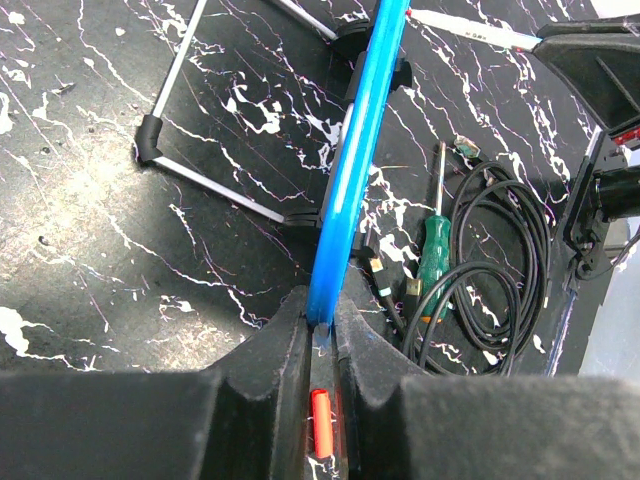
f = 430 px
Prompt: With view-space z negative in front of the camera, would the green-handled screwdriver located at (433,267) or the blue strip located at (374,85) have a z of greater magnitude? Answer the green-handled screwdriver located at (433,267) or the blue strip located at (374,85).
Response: The green-handled screwdriver

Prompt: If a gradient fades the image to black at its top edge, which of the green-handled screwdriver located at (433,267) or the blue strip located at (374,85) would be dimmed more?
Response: The blue strip

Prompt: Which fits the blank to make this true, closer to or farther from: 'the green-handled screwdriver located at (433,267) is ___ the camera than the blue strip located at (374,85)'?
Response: Farther from

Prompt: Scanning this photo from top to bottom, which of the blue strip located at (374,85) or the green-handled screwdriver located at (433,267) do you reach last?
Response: The green-handled screwdriver

